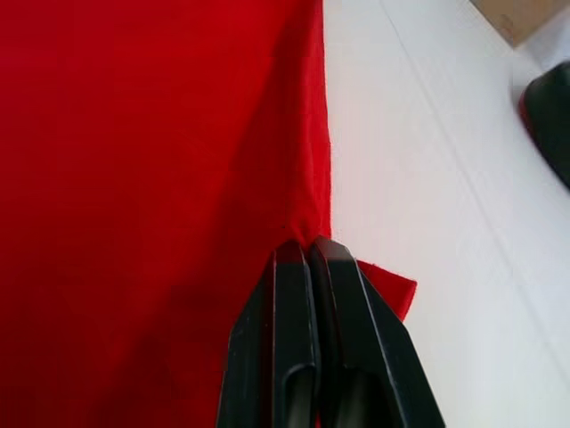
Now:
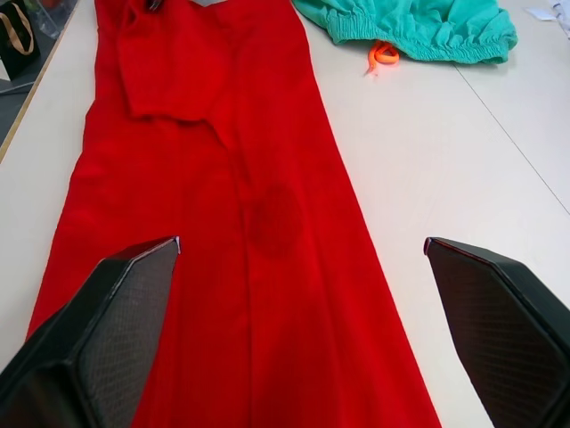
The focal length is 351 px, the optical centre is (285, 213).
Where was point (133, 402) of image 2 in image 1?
on the gripper
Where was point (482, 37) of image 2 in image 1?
out of view
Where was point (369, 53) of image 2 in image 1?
out of view
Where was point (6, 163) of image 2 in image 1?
out of view
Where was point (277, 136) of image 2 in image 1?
out of view
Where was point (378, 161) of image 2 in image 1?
out of view
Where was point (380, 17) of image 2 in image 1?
out of view
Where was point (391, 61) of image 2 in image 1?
out of view
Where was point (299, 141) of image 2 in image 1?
out of view
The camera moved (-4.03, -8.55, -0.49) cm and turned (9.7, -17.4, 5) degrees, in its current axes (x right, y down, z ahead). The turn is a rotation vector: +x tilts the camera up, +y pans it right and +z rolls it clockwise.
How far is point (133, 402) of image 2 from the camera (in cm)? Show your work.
In image 1: it moves with the camera, so can't triangulate
Estimated depth ≈ 6.9 cm
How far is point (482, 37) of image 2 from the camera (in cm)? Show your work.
In image 1: out of view, so can't triangulate
Estimated depth ≈ 42.1 cm
